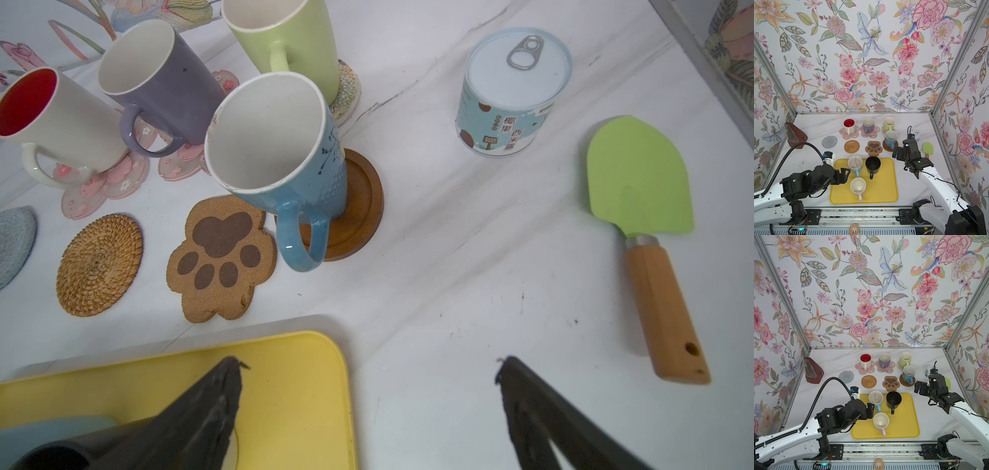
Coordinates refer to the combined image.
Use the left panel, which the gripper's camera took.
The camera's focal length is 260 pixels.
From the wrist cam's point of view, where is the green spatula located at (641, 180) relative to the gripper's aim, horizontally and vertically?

Right: 22.3 centimetres, up: 2.1 centimetres

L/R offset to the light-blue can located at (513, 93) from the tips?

Right: 11.2 centimetres

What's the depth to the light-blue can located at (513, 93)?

19.5 centimetres

